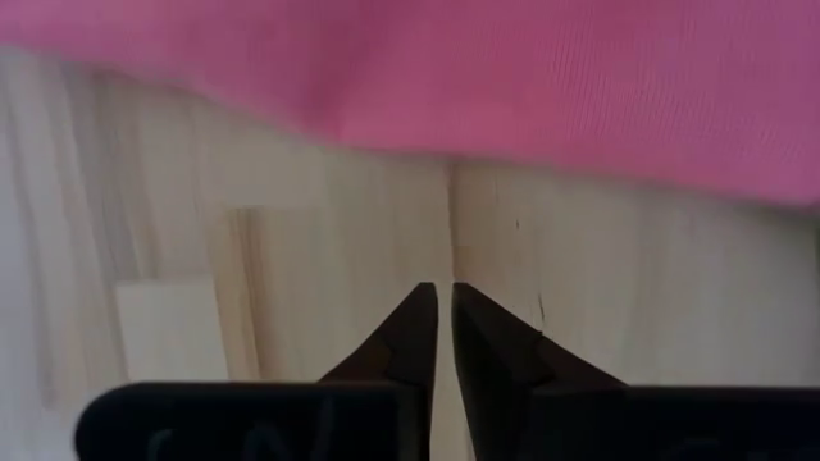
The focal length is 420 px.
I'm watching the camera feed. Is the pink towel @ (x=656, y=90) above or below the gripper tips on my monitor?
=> above
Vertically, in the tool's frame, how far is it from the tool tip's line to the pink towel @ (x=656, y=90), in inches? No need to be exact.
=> up 2 inches
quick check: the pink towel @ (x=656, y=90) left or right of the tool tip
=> right
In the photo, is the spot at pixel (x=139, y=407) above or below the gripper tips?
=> below
